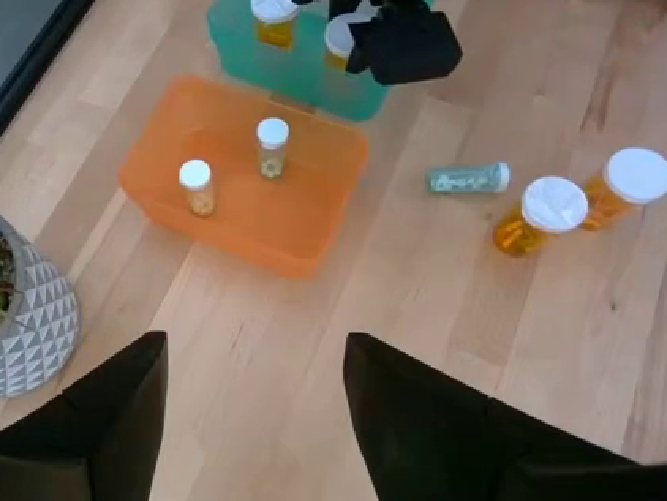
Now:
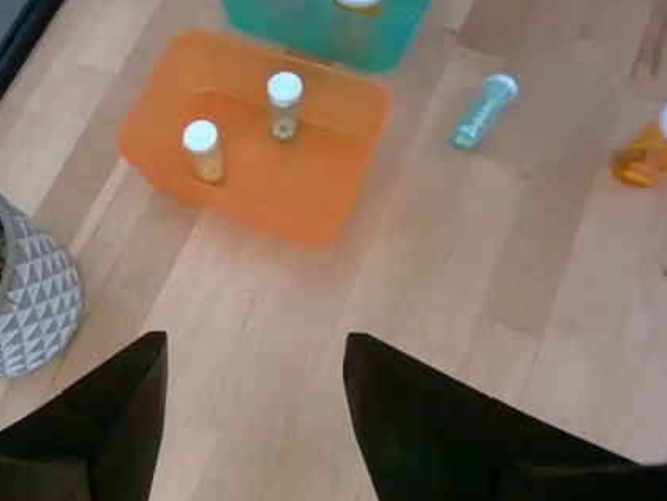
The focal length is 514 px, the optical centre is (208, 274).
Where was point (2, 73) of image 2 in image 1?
[7, 108]
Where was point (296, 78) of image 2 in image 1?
[283, 123]
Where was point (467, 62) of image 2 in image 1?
[437, 112]
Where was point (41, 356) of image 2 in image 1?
[40, 376]
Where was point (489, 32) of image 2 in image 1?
[457, 86]
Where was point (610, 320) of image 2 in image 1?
[565, 349]
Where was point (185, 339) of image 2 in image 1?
[178, 359]
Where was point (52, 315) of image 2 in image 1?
[53, 338]
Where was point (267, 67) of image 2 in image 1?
[257, 112]
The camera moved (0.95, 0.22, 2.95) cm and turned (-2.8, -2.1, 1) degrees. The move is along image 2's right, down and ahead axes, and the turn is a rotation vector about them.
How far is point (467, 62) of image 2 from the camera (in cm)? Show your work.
Same point in image 1: (437, 112)
Lens distortion: small
With the camera's turn undone = (437, 112) rotated by (2.8, 2.1, -1) degrees = (461, 77)
Parallax in y = 77 - 62 = 15 px
Pixels from centre = 77 - 274 = -197 px
Depth = (focal length · move down - pixels from centre · move ahead) / parallax = (514 · 0.22 - (-197) · 2.95) / 15 = (113.08 - (-581.15)) / 15 = 694.23 / 15 = 46.3 cm
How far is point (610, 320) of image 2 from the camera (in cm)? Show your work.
Same point in image 1: (565, 349)
Lens distortion: small
With the camera's turn undone = (565, 349) rotated by (2.8, 2.1, -1) degrees = (593, 319)
Parallax in x = 593 - 610 = -17 px
Pixels from centre = 593 - 208 = 385 px
Depth = (focal length · move right - pixels from centre · move ahead) / parallax = (514 · 0.95 - 385 · 2.95) / (-17) = (488.3 - 1135.75) / (-17) = -647.45 / (-17) = 38.1 cm
